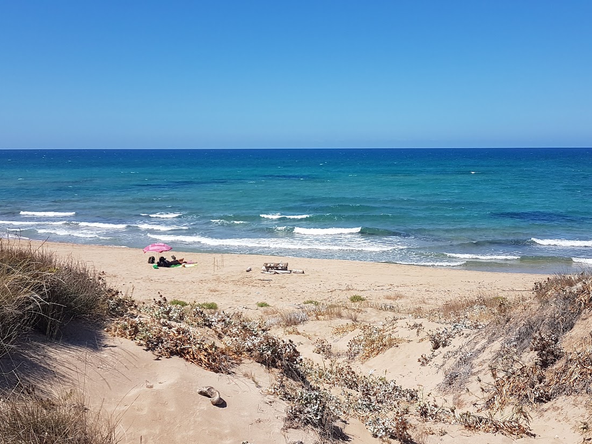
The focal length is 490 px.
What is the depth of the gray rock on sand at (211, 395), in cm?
468.0
